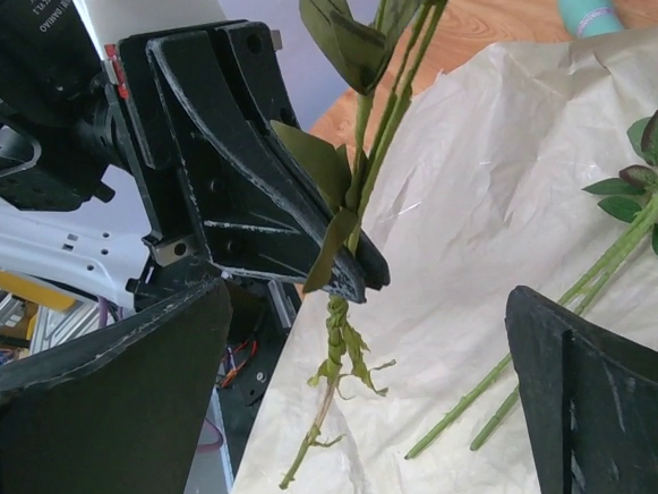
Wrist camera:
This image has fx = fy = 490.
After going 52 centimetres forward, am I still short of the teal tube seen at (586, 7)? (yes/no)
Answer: No.
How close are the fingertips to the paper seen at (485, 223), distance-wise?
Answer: 29.6 centimetres.
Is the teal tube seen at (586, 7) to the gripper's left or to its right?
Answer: Right.
